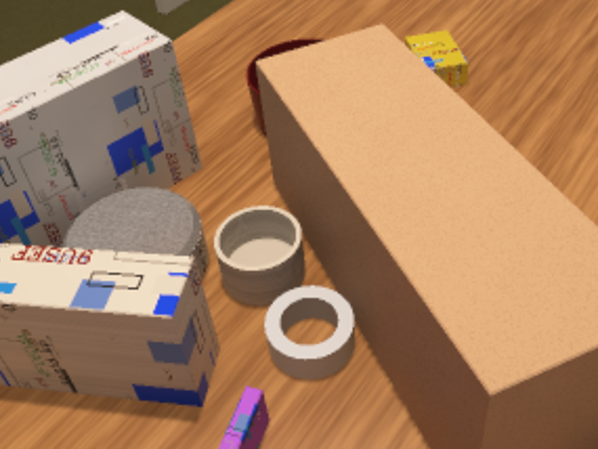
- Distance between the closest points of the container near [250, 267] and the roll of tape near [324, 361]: 10 mm
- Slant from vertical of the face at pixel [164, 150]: 0 degrees
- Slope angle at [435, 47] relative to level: 0 degrees
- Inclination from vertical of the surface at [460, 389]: 0 degrees
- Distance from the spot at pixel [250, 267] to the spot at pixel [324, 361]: 68 mm
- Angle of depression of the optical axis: 45 degrees
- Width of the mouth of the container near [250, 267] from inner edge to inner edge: 46 mm
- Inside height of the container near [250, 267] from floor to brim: 26 mm
